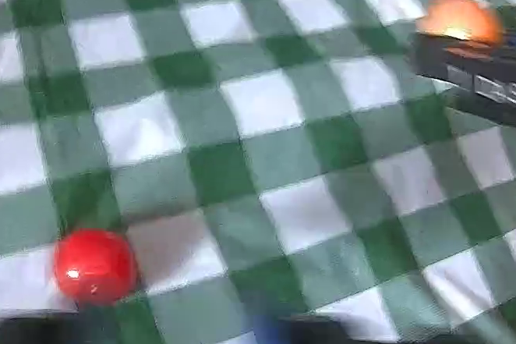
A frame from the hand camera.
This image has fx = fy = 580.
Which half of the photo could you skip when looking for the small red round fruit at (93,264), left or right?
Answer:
Right
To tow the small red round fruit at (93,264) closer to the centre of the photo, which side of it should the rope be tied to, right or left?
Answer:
Right
